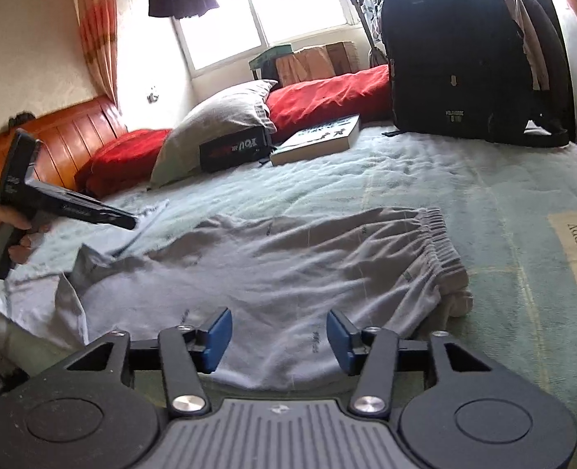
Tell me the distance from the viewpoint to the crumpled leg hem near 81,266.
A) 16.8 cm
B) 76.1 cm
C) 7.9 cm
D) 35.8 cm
D) 35.8 cm
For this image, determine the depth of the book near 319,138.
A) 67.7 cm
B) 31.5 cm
A) 67.7 cm
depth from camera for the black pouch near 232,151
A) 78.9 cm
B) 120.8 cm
A) 78.9 cm
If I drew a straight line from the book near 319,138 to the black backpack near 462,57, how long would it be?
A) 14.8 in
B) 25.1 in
A) 14.8 in
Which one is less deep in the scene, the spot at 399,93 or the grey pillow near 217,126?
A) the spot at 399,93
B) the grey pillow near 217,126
A) the spot at 399,93
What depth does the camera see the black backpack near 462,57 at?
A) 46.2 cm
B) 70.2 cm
A) 46.2 cm
